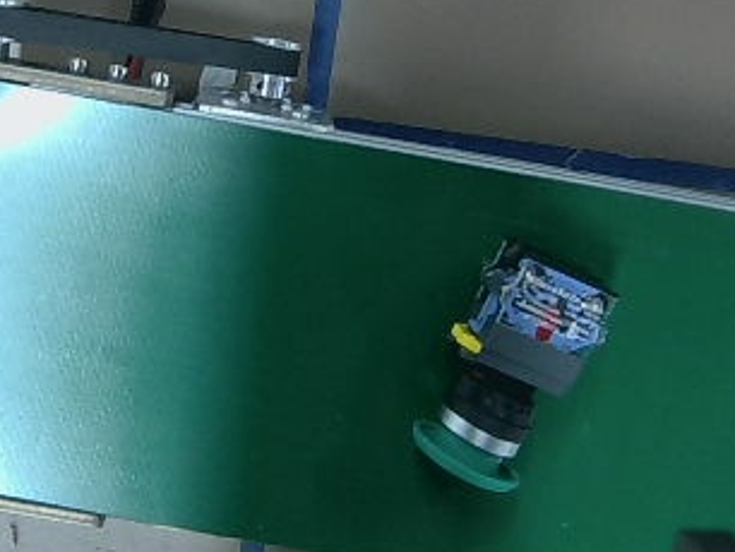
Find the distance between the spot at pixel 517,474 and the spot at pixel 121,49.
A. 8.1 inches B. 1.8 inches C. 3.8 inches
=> A
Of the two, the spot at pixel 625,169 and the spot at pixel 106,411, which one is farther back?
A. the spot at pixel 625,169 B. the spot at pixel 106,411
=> A
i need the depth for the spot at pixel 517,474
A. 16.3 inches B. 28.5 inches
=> A
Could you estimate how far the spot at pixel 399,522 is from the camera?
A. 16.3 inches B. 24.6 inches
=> A
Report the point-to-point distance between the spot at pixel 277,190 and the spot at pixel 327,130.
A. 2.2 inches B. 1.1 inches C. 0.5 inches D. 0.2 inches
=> B
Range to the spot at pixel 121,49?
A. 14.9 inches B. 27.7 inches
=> A
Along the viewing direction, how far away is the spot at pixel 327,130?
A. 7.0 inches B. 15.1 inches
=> B
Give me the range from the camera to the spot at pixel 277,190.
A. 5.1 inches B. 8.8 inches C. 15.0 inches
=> C
